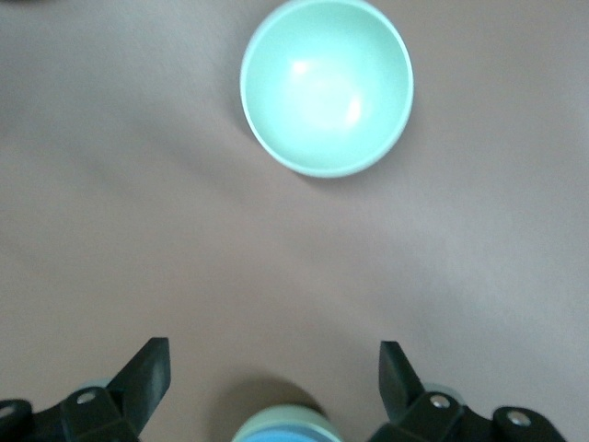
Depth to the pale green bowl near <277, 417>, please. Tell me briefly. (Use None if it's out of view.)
The range from the camera to the pale green bowl near <277, 417> is 36.2 centimeters.
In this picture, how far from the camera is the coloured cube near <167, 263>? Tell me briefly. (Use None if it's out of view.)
None
